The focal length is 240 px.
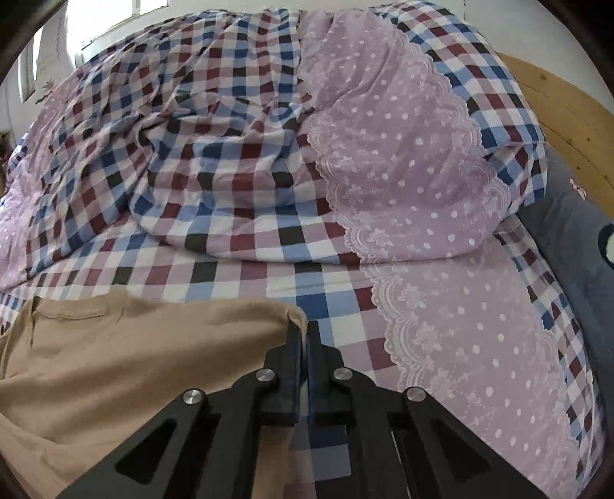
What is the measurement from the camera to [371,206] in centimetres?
27.1

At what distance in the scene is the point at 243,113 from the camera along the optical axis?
282 mm

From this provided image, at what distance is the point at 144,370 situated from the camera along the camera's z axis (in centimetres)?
13.0

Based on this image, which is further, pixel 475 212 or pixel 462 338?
pixel 475 212

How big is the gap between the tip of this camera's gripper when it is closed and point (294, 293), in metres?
0.073

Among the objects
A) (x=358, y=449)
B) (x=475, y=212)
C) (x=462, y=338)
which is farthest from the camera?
(x=475, y=212)

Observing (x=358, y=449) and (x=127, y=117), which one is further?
(x=127, y=117)

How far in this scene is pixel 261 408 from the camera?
6.7cm

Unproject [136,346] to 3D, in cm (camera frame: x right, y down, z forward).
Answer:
(-12.5, 6.0, 13.8)

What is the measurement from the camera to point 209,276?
21.0 centimetres

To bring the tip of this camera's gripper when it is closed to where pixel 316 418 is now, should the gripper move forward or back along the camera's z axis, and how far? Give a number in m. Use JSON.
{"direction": "back", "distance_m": 0.062}

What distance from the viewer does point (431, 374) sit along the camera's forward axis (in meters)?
0.149

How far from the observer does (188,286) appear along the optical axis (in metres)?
0.201

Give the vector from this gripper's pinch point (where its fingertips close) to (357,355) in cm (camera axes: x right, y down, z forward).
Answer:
(3.9, 2.8, 3.3)

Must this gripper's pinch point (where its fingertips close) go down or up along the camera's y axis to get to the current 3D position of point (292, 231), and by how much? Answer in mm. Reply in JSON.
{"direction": "up", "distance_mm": 73}

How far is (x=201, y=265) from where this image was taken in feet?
0.711

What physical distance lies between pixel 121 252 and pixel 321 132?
0.293 m

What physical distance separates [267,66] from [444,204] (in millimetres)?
375

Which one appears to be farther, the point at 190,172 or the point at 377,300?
the point at 190,172

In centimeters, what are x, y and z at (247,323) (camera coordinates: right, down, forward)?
(-3.8, 3.8, 15.4)

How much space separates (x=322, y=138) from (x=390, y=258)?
17.7cm

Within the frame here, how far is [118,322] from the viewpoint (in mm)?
159

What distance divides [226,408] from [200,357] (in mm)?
94

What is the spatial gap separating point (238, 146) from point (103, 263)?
22.0 centimetres

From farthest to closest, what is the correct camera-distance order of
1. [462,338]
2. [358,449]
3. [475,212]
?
[475,212] → [462,338] → [358,449]

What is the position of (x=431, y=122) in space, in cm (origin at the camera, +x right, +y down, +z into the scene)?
(15.9, -18.0, 22.1)

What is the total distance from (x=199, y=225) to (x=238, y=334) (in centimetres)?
13.9
